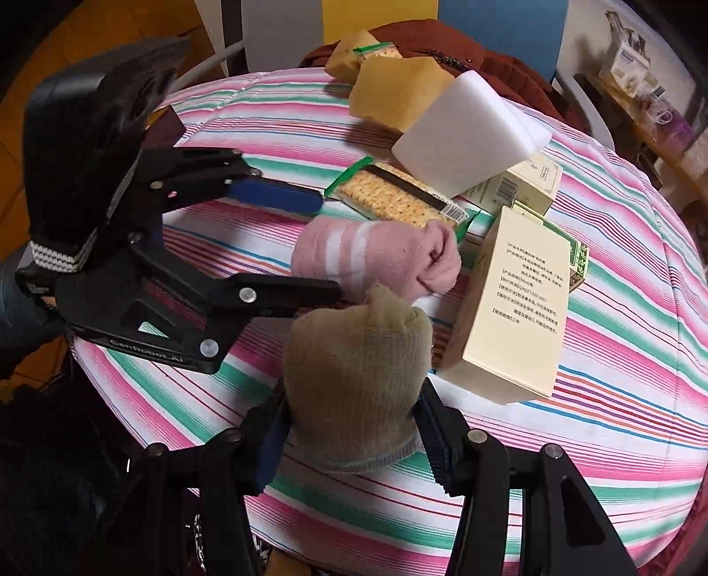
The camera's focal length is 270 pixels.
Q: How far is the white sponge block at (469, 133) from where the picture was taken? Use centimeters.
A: That's 13.2 cm.
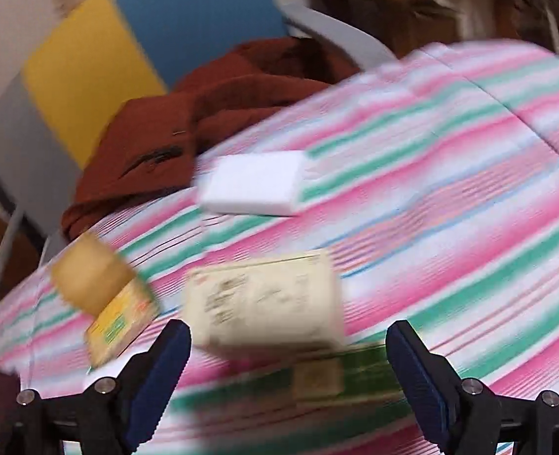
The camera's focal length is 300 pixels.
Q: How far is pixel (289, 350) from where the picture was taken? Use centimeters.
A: That's 14.8 cm.
